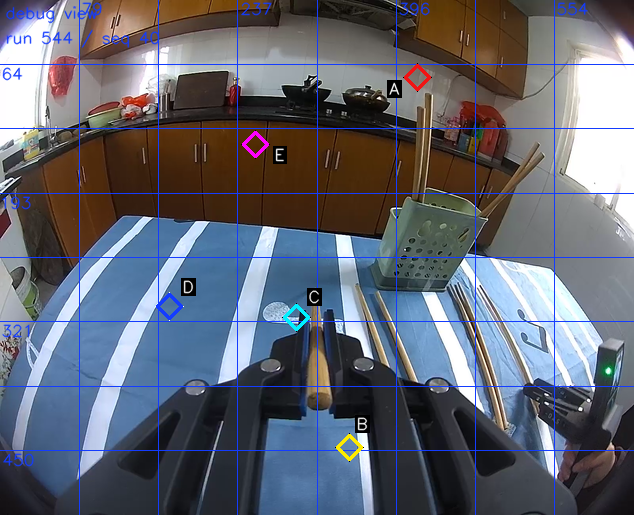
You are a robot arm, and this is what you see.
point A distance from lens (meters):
1.456
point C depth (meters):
0.289
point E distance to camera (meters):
1.232
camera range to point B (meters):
0.171
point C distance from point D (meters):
0.163
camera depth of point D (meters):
0.265
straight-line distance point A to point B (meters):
2.236
